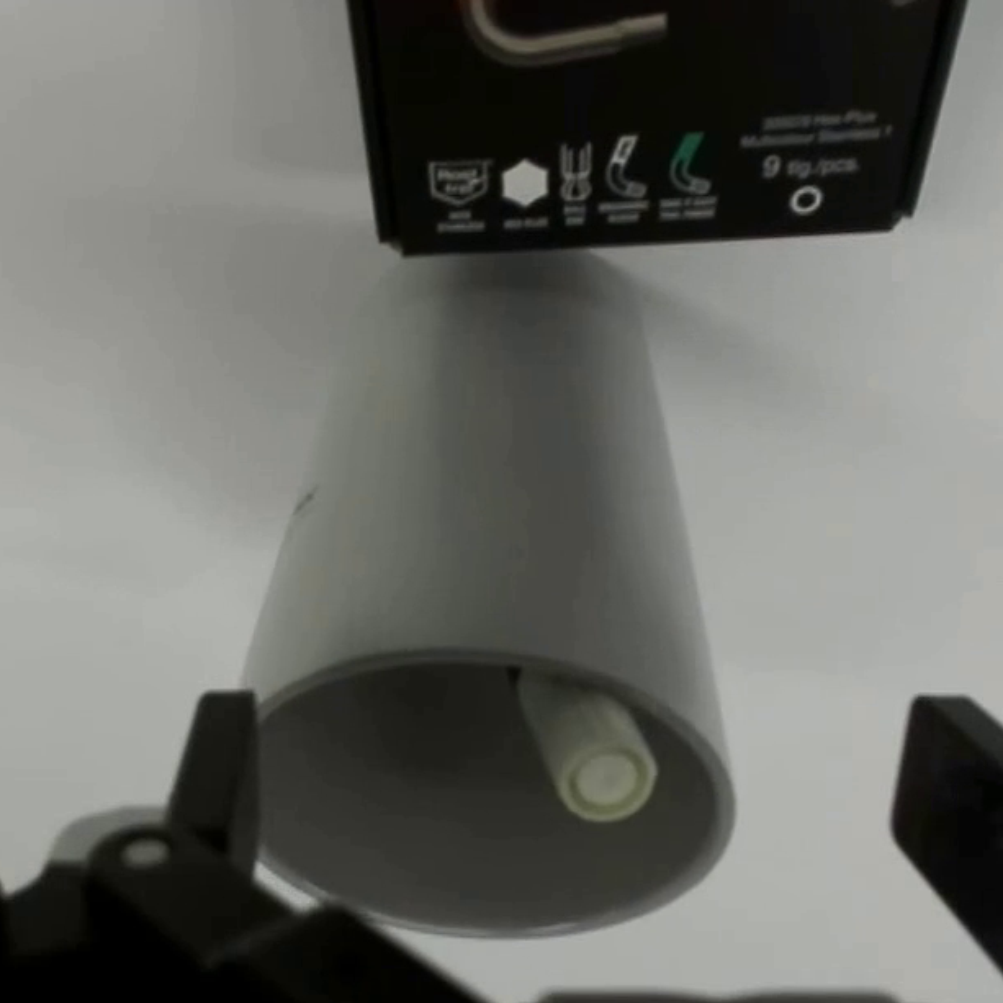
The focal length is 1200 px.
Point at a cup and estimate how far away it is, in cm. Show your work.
Position in the image: (478, 493)
Edges: (257, 623), (695, 574)
Apparent span = sqrt((695 - 257)^2 + (623 - 574)^2) = 441 px
Physical span ≈ 7.4 cm
Distance = focal length * physical span / apparent span = 1200 * 7.4 / 441 = 20.1 cm
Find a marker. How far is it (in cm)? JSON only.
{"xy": [593, 760], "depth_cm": 16.1}
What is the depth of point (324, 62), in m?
0.234
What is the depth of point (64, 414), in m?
0.308
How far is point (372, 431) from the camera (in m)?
0.220
